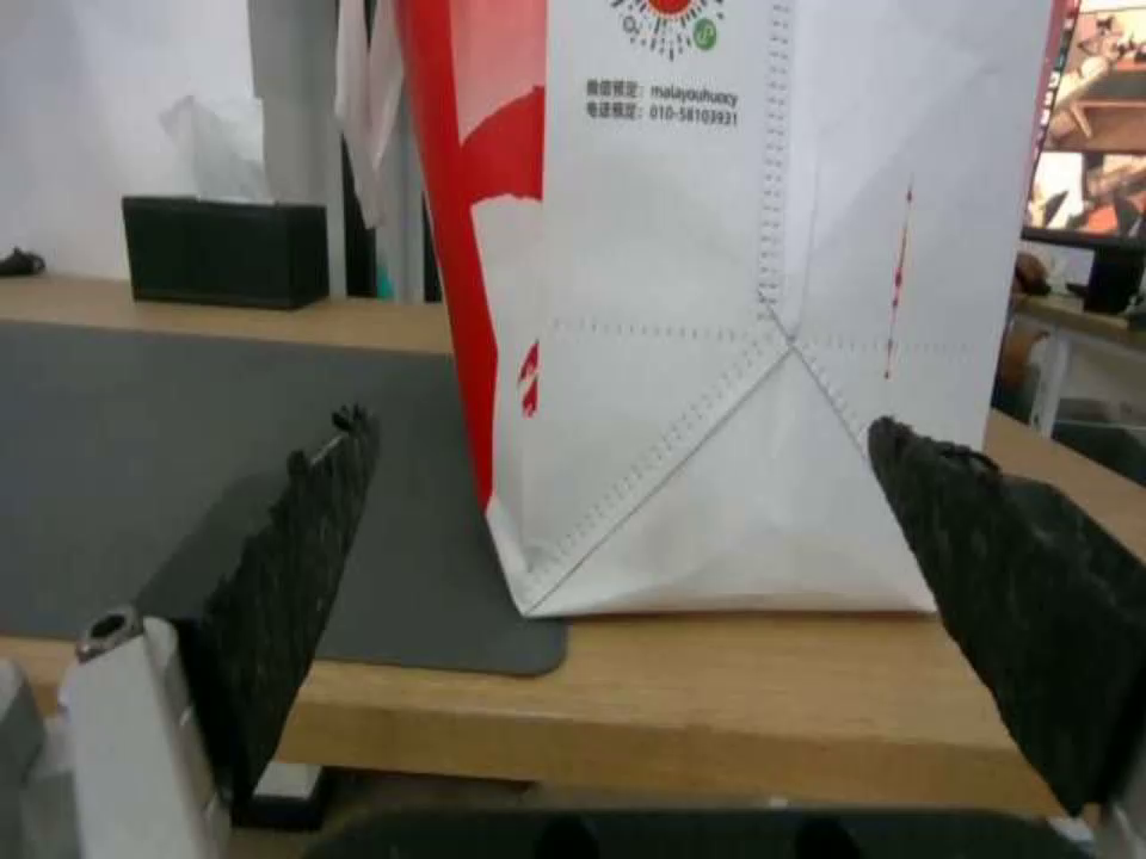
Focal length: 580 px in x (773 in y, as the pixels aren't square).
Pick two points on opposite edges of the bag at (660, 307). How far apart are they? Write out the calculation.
Real size ≈ 22.7 cm
Edges: (449, 307), (1004, 307)
Size in the image = 1004 − 449 = 555 px
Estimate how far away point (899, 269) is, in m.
0.221
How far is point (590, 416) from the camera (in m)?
0.226
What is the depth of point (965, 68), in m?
0.212
